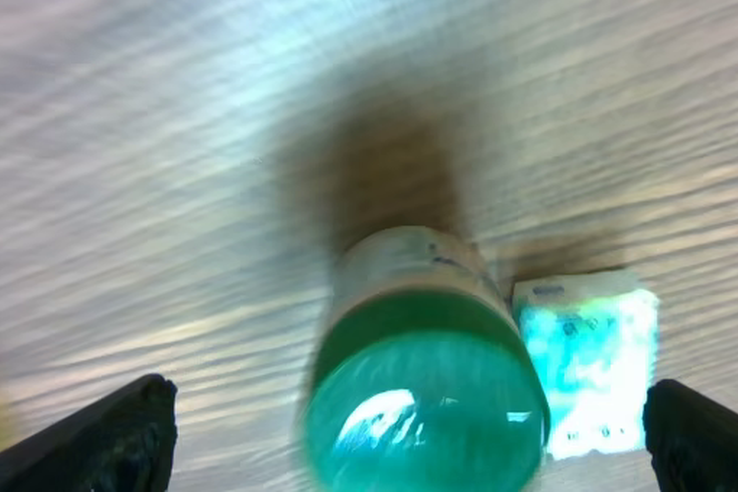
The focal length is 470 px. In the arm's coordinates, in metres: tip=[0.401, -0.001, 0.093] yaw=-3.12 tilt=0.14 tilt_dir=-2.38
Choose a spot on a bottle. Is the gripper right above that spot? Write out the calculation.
Bottle: pixel (427, 417)
Spot straight below the gripper: (414, 360)
Gap right in the picture ≈ 0.002 m
Gap up in the picture ≈ -0.011 m
Picture right, in the arm's axes = (cos(yaw), sin(yaw)) = (cos(-3.12), sin(-3.12)) = (-1.000, -0.022)
Picture up, in the arm's axes = (-sin(yaw), cos(yaw)) = (0.022, -1.000)
Move = gap right × picture right + gap up × picture up = 0.002 × (-1.000, -0.022) + (-0.011) × (0.022, -1.000) = (-0.002, 0.011) m
New position = tip + move = (0.401, -0.001) + (-0.002, 0.011) = (0.399, 0.010) m
Length of the move = √((-0.002)² + 0.011²) = 0.011 m
Lined up (within 0.02 m)? 0.011 < 0.02, so yes
